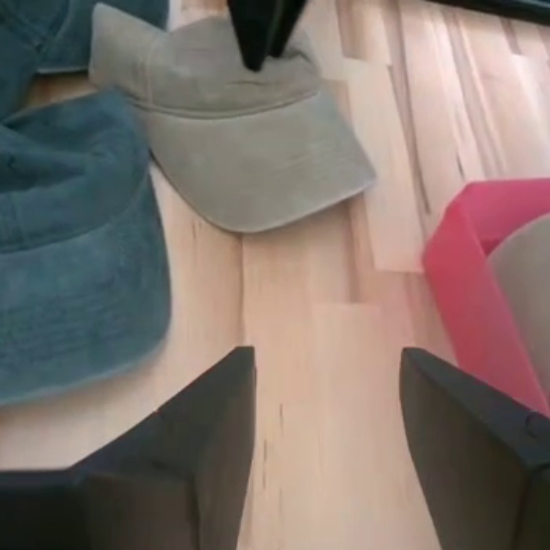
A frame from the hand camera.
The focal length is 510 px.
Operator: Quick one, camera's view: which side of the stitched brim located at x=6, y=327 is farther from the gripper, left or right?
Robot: Left
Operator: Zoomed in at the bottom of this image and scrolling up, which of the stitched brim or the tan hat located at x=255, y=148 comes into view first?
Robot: The stitched brim
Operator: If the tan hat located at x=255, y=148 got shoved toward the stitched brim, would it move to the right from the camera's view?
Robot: No
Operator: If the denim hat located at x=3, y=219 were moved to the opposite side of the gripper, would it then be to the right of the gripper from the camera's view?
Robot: Yes
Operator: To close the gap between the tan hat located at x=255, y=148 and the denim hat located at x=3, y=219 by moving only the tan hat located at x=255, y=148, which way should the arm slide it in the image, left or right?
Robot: Left
